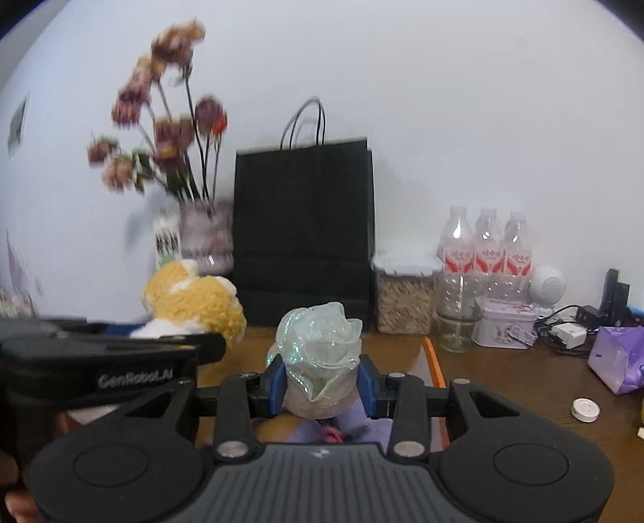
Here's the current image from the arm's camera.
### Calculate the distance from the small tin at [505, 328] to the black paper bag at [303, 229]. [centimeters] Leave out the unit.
38.1

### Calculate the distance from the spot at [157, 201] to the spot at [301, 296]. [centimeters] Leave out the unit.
51.3

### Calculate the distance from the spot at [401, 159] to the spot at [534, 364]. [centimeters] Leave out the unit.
43.8

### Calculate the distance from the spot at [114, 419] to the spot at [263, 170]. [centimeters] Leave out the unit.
50.8

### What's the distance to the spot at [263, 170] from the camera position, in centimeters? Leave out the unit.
49.8

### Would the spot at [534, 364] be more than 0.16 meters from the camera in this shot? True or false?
True.

